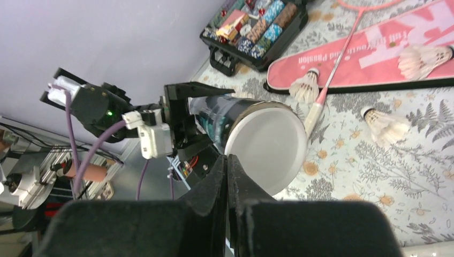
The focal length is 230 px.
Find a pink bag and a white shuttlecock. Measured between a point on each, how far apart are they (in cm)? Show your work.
Pink bag: at (368, 72), depth ≈ 49.0 cm
White shuttlecock: at (421, 58), depth ≈ 39.6 cm
Offset in the image plane ≈ 3.6 cm
Depth offset = 49.0 - 39.6 = 9.4 cm
Straight-line distance = √(offset in the image plane² + depth offset²) = √(3.6² + 9.4²) = 10.1 cm
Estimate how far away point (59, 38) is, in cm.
61.9
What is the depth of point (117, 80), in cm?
76.4
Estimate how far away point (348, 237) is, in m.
0.031
